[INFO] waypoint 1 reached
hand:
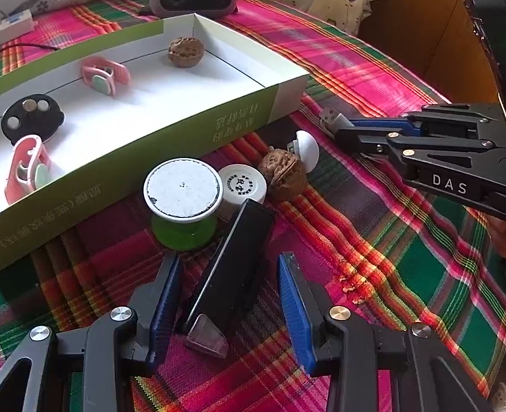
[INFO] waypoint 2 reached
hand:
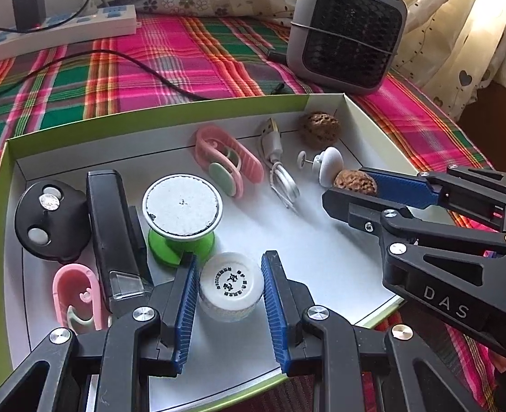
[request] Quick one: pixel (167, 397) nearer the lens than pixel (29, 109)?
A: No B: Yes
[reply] B
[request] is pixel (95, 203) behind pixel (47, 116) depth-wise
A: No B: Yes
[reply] A
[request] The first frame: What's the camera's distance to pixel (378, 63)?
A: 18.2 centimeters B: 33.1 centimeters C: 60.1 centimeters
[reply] B
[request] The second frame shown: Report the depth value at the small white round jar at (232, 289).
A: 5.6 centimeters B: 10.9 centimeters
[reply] B
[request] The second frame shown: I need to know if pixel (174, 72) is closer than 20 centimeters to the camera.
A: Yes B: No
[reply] B
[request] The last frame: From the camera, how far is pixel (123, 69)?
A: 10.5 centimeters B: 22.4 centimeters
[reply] B
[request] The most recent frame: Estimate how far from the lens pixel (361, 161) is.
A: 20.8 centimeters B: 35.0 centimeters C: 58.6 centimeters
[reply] A
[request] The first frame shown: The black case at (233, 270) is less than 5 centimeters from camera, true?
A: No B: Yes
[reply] A
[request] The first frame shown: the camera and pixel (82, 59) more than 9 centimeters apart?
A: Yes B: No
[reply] A
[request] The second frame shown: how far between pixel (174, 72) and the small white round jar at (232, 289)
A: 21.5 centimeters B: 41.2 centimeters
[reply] A
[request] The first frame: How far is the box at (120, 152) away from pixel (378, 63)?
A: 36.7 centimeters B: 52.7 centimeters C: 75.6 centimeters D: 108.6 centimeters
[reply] A
